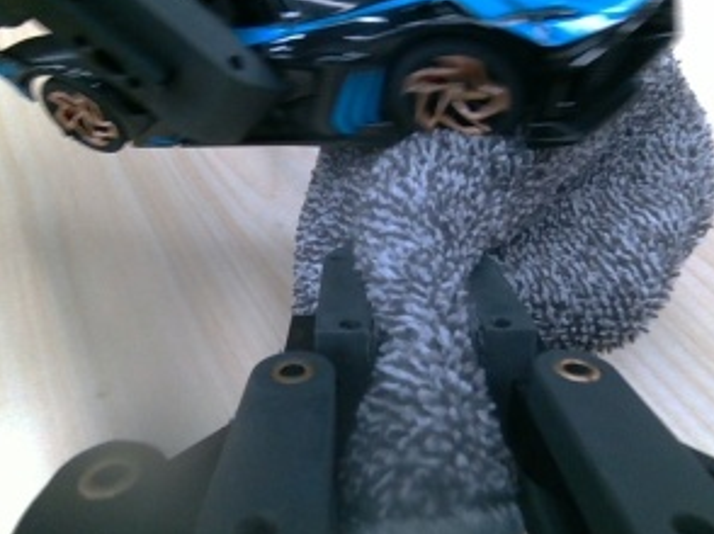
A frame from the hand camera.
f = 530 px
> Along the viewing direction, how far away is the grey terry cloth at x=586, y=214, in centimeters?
10.4
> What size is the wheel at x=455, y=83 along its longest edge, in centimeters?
2.3
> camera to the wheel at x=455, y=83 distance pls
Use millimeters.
93
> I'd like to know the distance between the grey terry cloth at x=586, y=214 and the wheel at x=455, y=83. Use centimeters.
3.8
